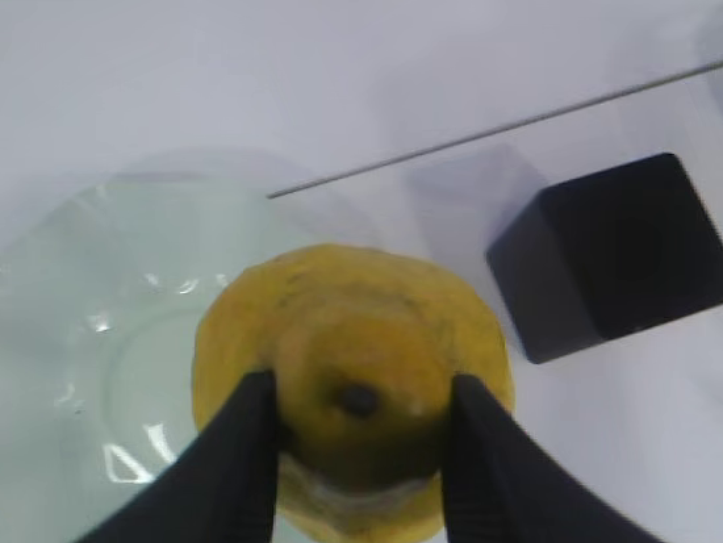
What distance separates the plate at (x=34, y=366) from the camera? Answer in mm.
approximately 345 millimeters
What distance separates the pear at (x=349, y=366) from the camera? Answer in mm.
approximately 104 millimeters
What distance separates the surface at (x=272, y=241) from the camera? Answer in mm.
approximately 357 millimeters
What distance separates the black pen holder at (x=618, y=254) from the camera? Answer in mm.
approximately 300 millimeters
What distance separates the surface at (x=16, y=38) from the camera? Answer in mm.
approximately 419 millimeters
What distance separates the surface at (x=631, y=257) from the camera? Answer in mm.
approximately 301 millimeters
